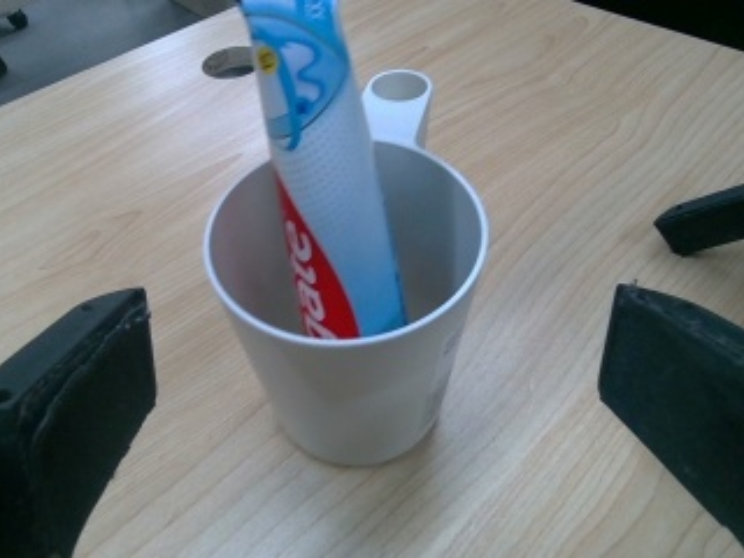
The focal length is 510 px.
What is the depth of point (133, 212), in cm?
29.2
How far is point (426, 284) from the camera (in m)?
0.178
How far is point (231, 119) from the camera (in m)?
0.345
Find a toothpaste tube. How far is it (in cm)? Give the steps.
Pixel: (338, 238)
Opposite edges: (278, 173), (373, 154)
Apparent span = sqrt((373 - 278)^2 + (173 - 154)^2) = 97 px
Actual span: about 2.3 cm
Distance = focal length * actual span / apparent span = 510 * 2.3 / 97 = 12.1 cm
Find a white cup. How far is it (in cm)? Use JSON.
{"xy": [354, 389], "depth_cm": 13.5}
